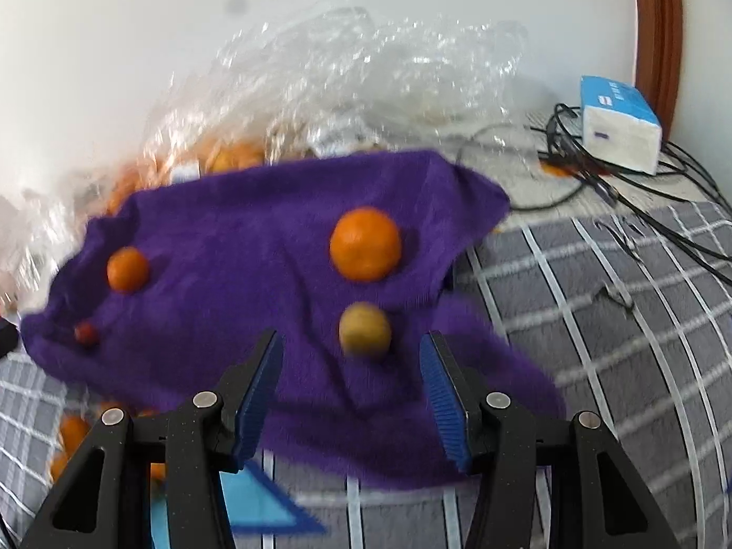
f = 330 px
the yellow-green fruit depth from viewpoint (centimeters): 15
the purple towel @ (235,246) to the yellow-green fruit @ (364,325) straight line (centimeters): 14
sensor-to-purple towel distance (centimeters): 25
